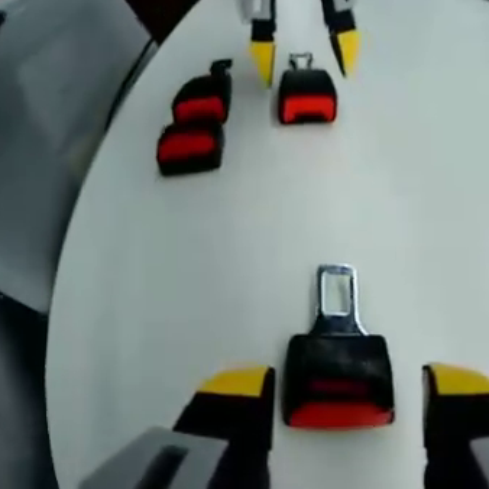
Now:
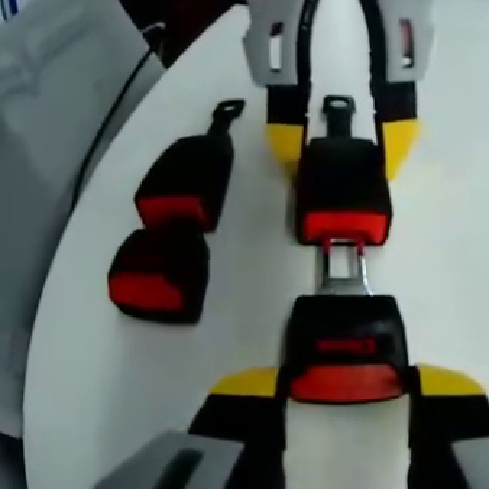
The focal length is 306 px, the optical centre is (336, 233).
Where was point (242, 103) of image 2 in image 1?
[230, 61]
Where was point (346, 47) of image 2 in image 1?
[303, 21]
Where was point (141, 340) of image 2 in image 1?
[175, 188]
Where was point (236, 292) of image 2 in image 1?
[243, 152]
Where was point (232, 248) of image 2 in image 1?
[237, 132]
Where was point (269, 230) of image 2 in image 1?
[260, 123]
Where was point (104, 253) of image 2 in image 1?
[139, 151]
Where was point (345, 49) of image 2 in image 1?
[302, 23]
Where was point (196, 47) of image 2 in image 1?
[179, 29]
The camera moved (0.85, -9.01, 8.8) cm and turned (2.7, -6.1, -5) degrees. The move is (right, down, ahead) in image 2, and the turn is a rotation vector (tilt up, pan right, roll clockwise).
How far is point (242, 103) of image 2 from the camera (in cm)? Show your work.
Match in image 1: (230, 61)
Lens distortion: too large to triangulate
Estimated depth ≈ 25.3 cm
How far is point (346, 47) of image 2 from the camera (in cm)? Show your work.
Match in image 1: (303, 21)
Lens distortion: too large to triangulate
Estimated depth ≈ 36.3 cm
